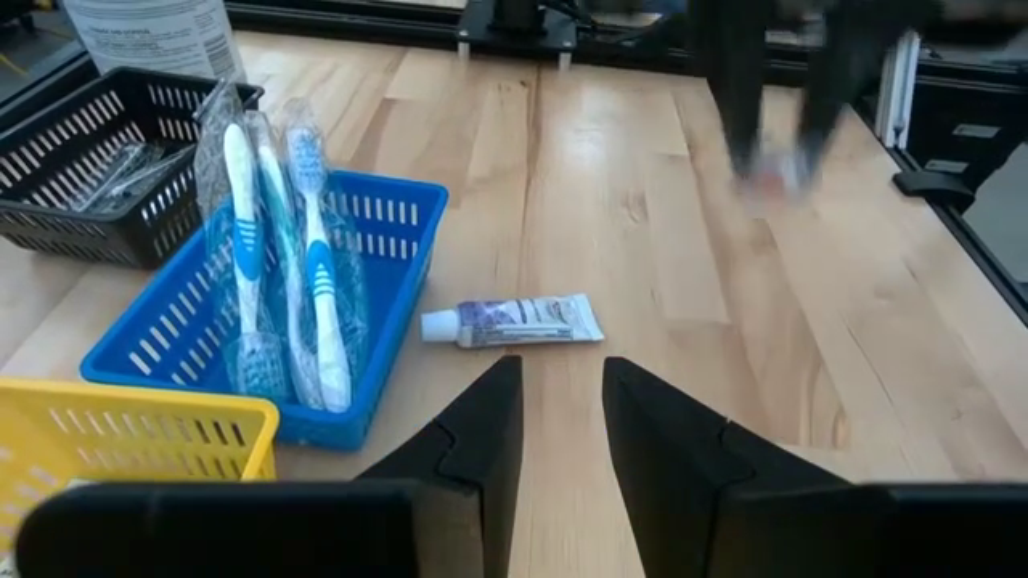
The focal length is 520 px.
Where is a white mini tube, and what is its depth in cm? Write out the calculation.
Position in the image: (543, 320)
Endpoints: (421, 326), (592, 317)
Size in pixels = √((592 − 421)² + (326 − 317)²) = 171 px
Actual size ≈ 9.8 cm
Distance from the camera = focal length × actual size / size in pixels = 520 × 9.8 / 171 = 29.8 cm
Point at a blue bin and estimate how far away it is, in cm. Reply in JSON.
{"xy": [158, 350], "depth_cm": 23.1}
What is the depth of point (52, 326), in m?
0.278
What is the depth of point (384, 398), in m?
0.264
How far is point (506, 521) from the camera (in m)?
0.082
